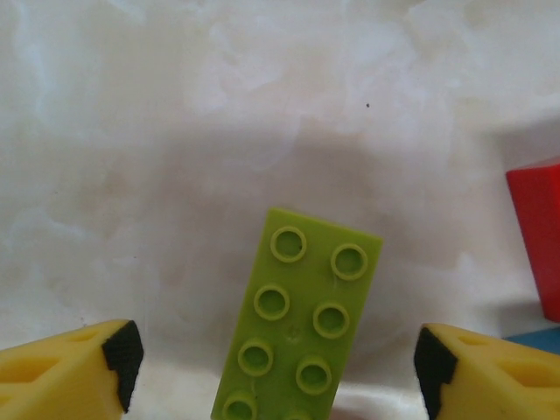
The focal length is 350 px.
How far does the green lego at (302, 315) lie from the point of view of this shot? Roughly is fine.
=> Approx. 88 mm
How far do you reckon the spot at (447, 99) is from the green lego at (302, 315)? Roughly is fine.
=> Approx. 78 mm
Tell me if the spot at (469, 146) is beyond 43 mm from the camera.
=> Yes
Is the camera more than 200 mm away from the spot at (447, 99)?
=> No
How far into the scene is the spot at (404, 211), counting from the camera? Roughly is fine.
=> Approx. 108 mm
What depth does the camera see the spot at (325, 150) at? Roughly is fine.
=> Approx. 109 mm
